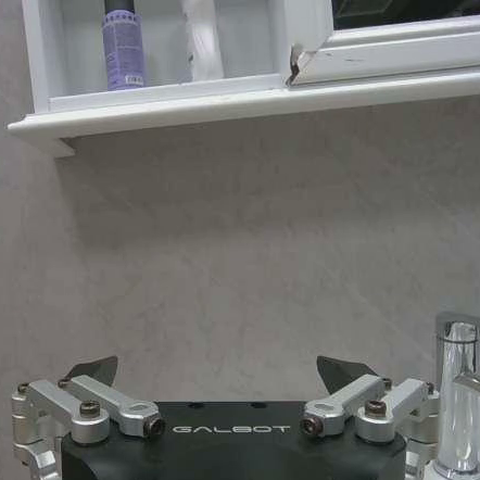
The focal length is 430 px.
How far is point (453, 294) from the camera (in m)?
0.56
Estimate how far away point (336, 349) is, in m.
0.57
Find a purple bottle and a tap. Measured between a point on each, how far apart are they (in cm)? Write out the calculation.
Purple bottle: pixel (124, 45), depth ≈ 47.1 cm
Tap: pixel (460, 396), depth ≈ 48.1 cm
Difference across the image ≈ 54.9 cm
Depth difference = 48.1 - 47.1 = 1.0 cm
Total distance = √(difference across the image² + depth difference²) = √(54.9² + 1.0²) = 54.9 cm
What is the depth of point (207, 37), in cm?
47.8
